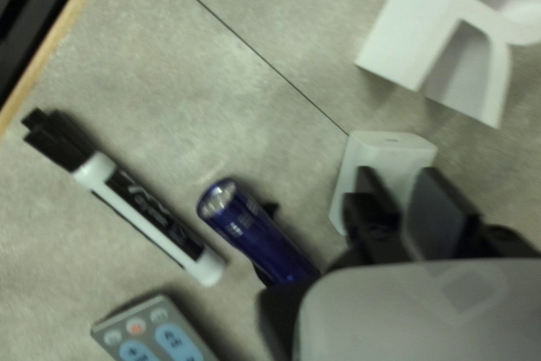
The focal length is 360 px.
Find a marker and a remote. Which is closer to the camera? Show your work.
Marker: pixel (54, 137), depth ~ 14.4 cm
Remote: pixel (148, 334), depth ~ 20.2 cm
Compare the depths: 14.4 < 20.2
Closer to the camera: marker
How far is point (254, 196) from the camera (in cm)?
19.4
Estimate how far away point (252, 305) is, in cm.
10.0
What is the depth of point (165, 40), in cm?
14.9
